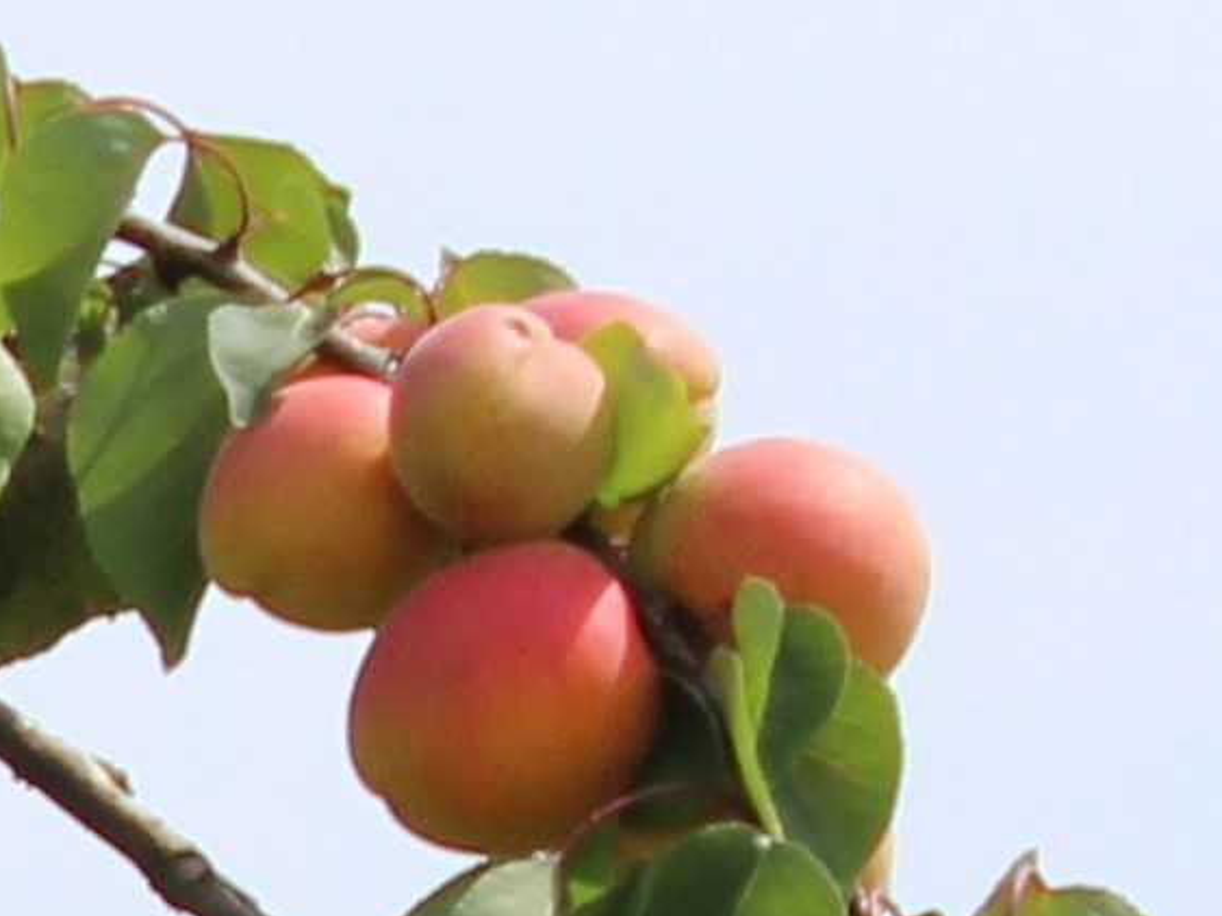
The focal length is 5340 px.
the apricot fruit cluster measured width - 0.11 m
the apricot at column 506, row 700 aperture needed - 0.05 m
viewer distance to the apricot fruit cluster - 0.78 m
